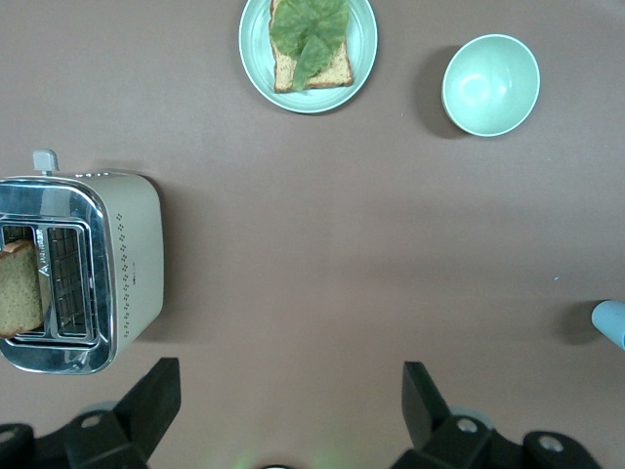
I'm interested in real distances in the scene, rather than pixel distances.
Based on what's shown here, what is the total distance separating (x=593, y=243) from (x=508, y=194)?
17.2 centimetres

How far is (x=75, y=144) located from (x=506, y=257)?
0.722m

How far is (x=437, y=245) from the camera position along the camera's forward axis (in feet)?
2.056

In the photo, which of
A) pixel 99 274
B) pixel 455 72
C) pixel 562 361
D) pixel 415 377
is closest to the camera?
pixel 415 377

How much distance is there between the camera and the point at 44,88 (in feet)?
1.883

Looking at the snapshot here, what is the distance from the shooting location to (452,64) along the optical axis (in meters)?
0.527

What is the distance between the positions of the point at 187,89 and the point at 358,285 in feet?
1.359

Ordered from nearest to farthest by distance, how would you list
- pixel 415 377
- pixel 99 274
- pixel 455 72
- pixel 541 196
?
pixel 415 377 → pixel 99 274 → pixel 455 72 → pixel 541 196

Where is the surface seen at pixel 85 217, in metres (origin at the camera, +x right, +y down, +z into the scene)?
(-0.268, -0.025, 0.437)

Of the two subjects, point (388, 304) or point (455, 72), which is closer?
point (455, 72)

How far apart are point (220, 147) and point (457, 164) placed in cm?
37.6

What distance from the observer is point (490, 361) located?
0.671m

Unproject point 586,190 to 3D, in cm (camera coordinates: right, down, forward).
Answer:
(43.8, -7.9, 60.7)

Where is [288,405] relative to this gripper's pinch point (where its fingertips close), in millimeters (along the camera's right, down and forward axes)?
(-39, 244, 526)

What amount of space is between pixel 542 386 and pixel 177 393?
0.738 metres

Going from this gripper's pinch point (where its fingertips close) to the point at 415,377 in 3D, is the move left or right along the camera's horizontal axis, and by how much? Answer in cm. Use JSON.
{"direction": "right", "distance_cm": 4.6}

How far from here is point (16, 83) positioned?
1.878 feet

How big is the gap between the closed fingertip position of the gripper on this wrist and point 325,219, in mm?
464

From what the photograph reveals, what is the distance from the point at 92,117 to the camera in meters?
0.583

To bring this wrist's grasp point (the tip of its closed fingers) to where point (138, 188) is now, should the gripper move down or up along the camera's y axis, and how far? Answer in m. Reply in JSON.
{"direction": "up", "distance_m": 0.135}

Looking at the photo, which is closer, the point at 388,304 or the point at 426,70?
the point at 426,70

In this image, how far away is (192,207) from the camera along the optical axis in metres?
0.614

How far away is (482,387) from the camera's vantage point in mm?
681

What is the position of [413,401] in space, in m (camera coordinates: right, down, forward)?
(0.034, 0.057, 0.132)

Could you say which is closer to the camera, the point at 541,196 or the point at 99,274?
the point at 99,274

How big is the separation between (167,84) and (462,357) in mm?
666

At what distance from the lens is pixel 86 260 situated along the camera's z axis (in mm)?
455
